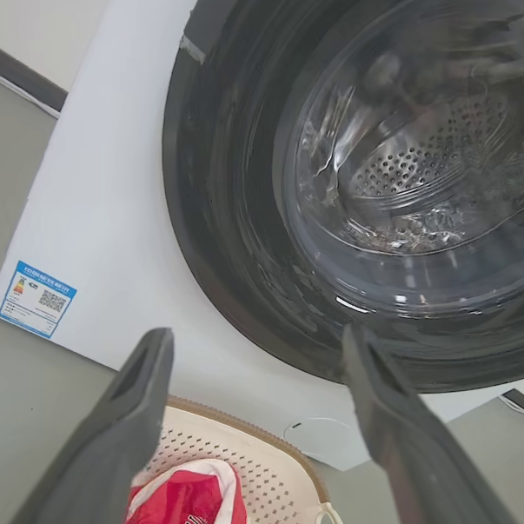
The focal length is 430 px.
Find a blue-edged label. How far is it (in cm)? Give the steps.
Position in the image: (41, 296)
Edges: (9, 288), (62, 315)
Apparent span = sqrt((62 - 9)^2 + (315 - 288)^2) = 59 px
Physical span ≈ 6.6 cm
Distance = focal length * physical span / apparent span = 430 * 6.6 / 59 = 48.1 cm
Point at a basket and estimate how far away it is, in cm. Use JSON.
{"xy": [288, 505], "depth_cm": 53.5}
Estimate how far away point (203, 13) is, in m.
0.29
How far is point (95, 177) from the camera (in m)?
0.40
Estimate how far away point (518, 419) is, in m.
1.28
